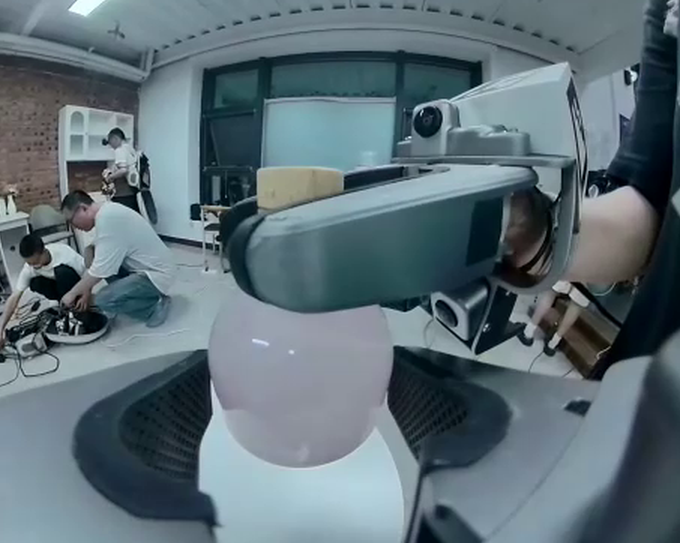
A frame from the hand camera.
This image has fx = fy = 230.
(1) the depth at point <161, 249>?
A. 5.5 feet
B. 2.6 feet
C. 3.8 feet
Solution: C
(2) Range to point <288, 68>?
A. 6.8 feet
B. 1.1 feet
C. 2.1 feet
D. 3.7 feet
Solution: A
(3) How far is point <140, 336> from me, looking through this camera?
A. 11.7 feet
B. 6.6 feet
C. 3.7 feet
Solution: C
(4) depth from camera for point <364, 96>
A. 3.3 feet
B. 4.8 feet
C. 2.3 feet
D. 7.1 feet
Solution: D
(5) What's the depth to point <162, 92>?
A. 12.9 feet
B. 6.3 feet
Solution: B
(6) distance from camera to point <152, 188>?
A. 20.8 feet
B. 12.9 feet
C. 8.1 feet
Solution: C
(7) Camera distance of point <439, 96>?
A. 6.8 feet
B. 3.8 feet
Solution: A
